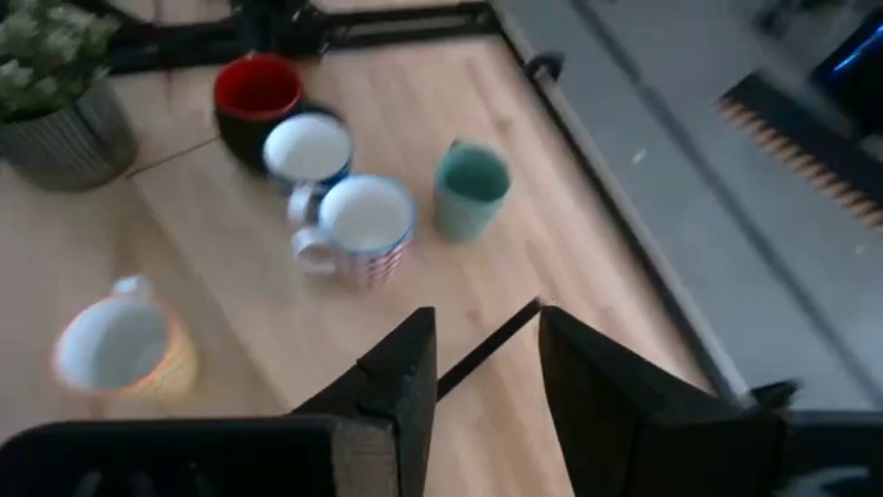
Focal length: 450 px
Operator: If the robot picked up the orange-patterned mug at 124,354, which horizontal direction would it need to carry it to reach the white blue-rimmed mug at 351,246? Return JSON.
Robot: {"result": "right"}
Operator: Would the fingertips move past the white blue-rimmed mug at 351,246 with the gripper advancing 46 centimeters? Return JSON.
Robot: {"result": true}
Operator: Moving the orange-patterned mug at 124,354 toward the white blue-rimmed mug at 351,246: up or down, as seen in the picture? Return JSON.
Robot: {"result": "up"}
